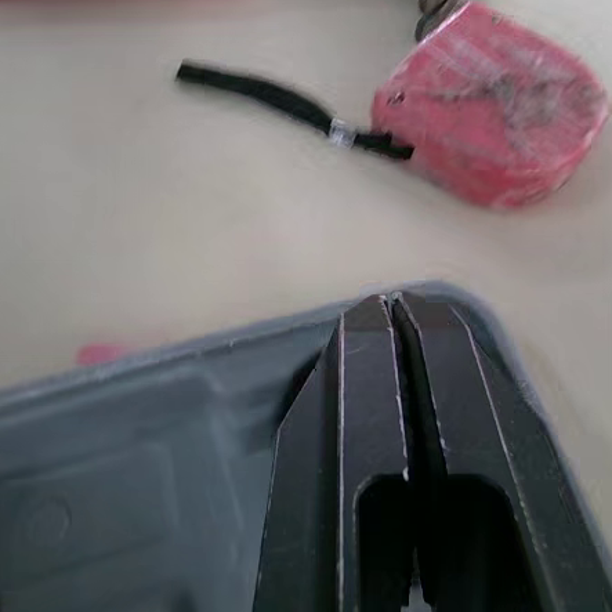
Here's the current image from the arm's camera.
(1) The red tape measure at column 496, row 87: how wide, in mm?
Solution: 55 millimeters
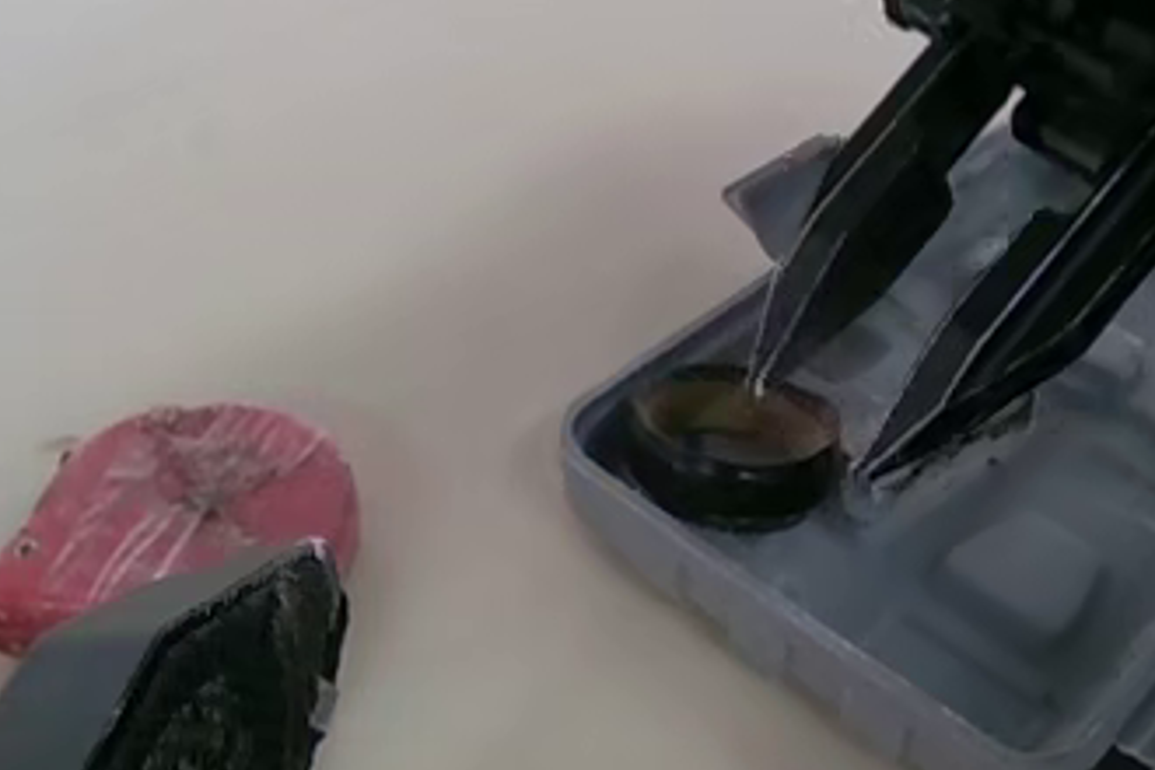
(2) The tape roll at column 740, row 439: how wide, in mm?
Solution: 43 millimeters
